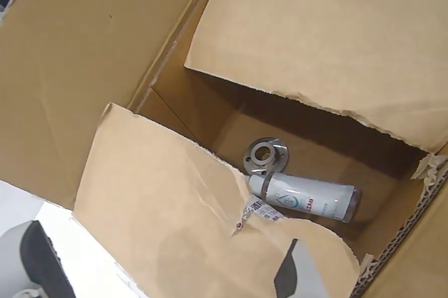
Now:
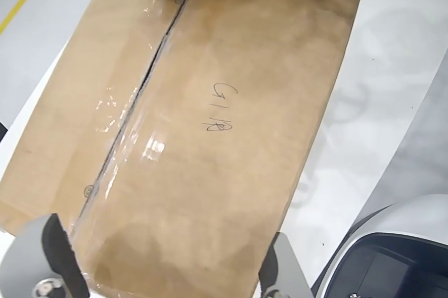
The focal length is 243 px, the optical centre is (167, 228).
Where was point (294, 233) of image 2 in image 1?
hidden
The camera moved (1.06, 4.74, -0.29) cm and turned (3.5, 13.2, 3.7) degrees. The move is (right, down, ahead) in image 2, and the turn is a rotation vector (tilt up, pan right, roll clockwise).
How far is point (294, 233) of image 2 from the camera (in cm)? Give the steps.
Same point in image 1: hidden, so can't triangulate
Estimated depth ≈ 29.4 cm
